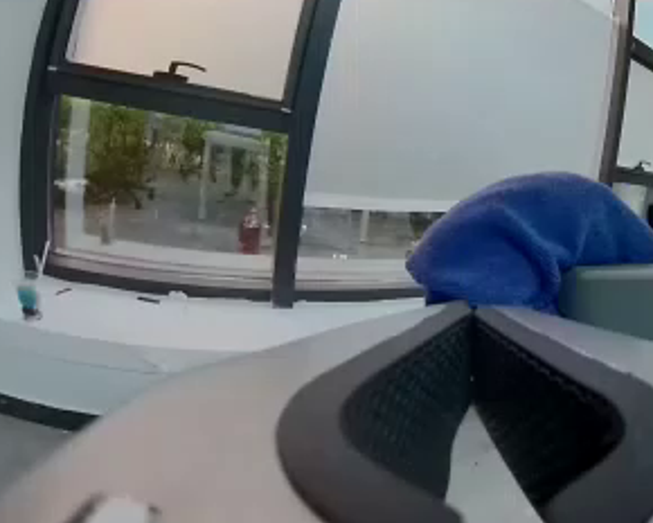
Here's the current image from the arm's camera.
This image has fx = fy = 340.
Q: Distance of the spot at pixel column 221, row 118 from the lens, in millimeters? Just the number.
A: 1135
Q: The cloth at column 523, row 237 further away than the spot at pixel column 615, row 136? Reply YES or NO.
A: NO
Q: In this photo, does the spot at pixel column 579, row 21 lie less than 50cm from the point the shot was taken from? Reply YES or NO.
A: NO
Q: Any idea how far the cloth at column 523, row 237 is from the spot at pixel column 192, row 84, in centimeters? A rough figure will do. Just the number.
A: 124
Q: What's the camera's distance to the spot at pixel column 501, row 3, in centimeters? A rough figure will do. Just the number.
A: 108
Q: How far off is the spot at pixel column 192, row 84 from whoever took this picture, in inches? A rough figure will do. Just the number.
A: 43
